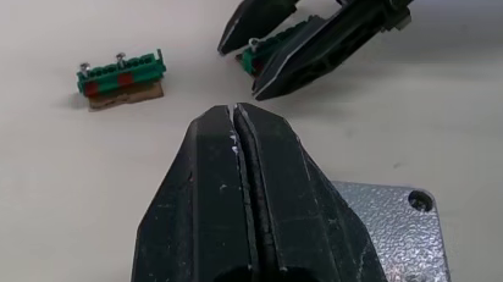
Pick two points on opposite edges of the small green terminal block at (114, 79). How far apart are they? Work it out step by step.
Real size ≈ 4.7 cm
Endpoints: (78, 87), (165, 70)
Size in pixels = sqrt((165 - 78)^2 + (87 - 70)^2) = 89 px
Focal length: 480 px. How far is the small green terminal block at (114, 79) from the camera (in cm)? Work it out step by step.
Distance from the camera = focal length * real size / size in pixels = 480 * 4.7 / 89 = 25.3 cm
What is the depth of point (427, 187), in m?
0.206
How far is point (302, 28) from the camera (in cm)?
24.0
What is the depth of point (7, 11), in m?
0.324
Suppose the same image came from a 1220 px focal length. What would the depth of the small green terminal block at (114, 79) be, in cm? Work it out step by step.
Distance from the camera = focal length * real size / size in pixels = 1220 * 4.7 / 89 = 64.4 cm
